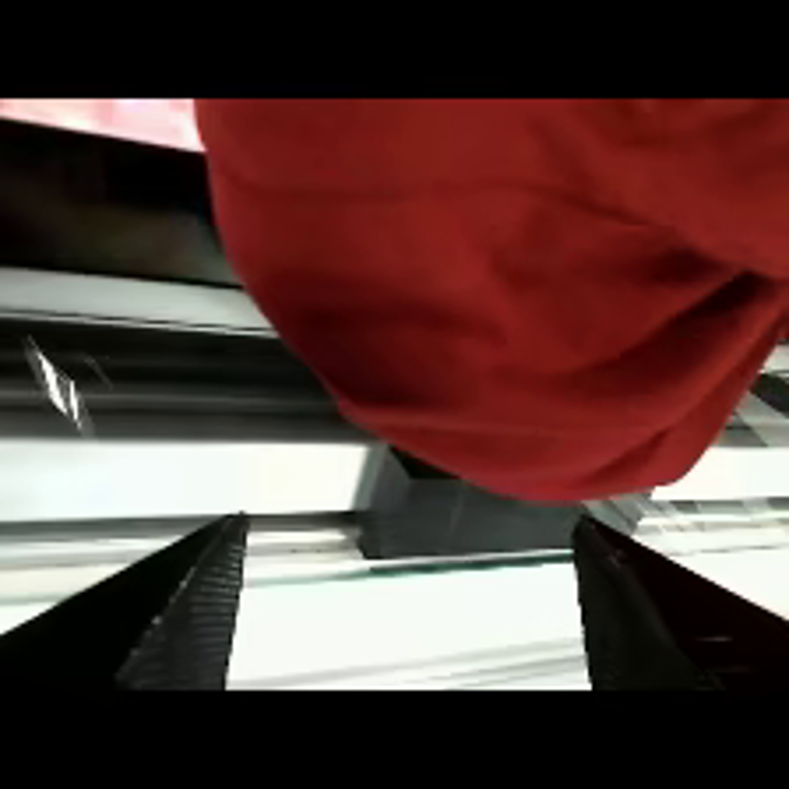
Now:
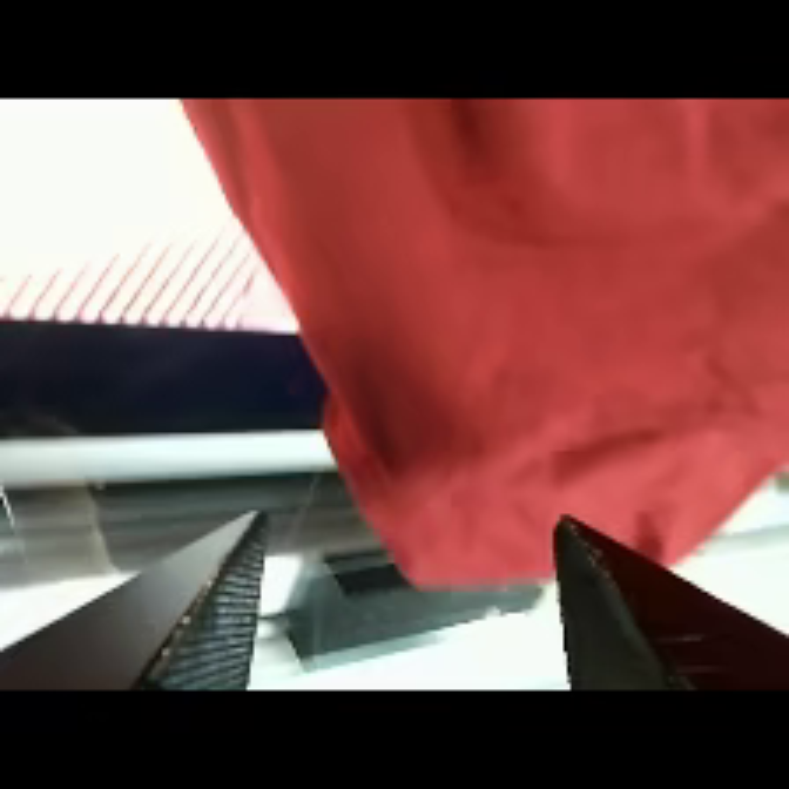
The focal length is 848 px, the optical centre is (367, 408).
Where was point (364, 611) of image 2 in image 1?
[436, 513]
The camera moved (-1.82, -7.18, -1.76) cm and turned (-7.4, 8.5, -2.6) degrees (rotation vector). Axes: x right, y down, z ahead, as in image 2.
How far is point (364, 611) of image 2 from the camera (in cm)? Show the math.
Match in image 1: (436, 513)
Lens distortion: small
Corrected for the turn = (436, 513) rotated by (7.4, -8.5, 2.6) degrees = (307, 403)
Shift in y = 403 - 611 = -208 px
Pixels from centre = 403 - 408 = -5 px
Depth = (focal length · move down - pixels from centre · move ahead) / shift = (848 · (-7.18) - (-5) · (-1.76)) / (-208) = (-6088.64 - 8.8) / (-208) = -6097.44 / (-208) = 29.3 cm
